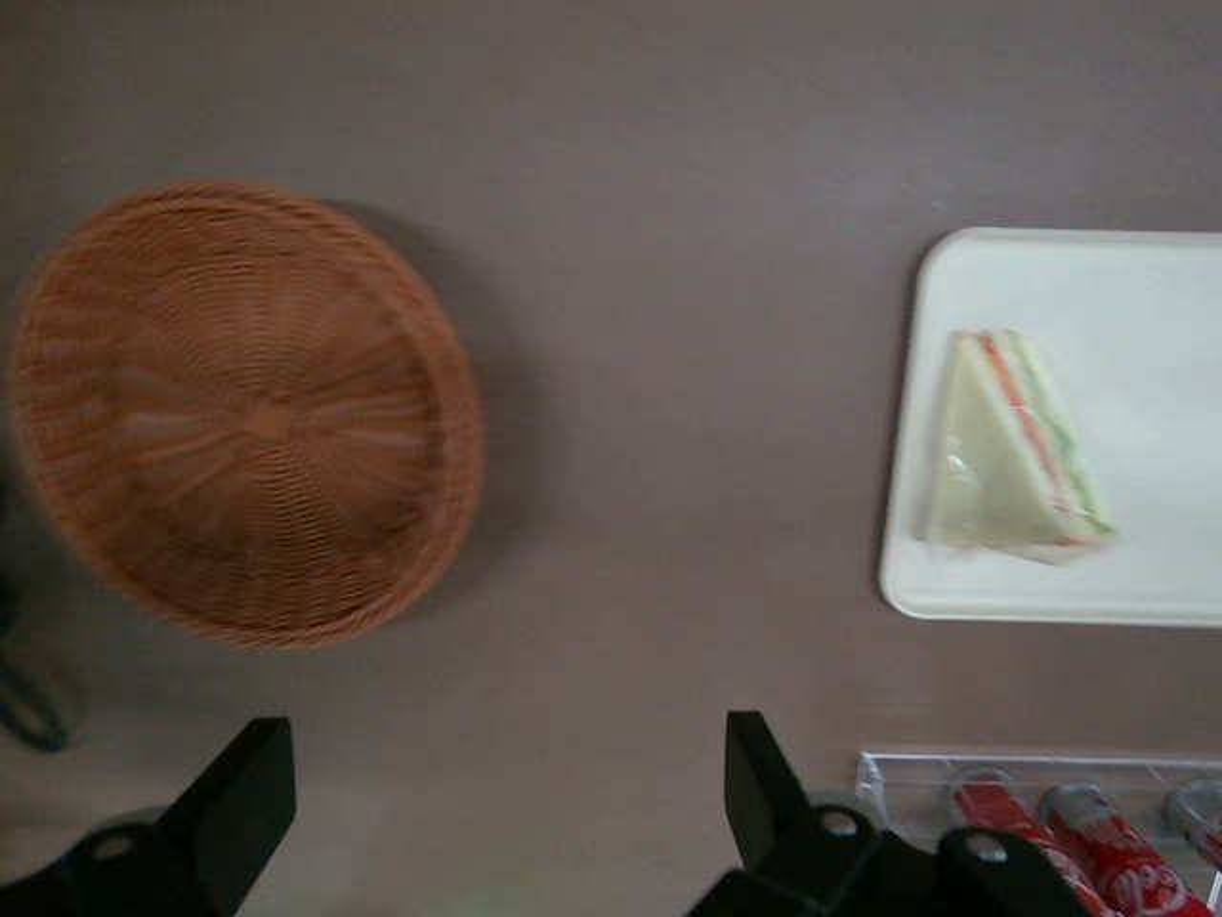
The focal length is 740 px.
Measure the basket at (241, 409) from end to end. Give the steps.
Actual size ≈ 29.0 cm
Opposite edges: (16, 336), (480, 490)
Apparent size = sqrt((480 - 16)^2 + (490 - 336)^2) = 489 px
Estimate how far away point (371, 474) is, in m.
0.500
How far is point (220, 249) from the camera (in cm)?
45.8
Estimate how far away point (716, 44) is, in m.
0.434
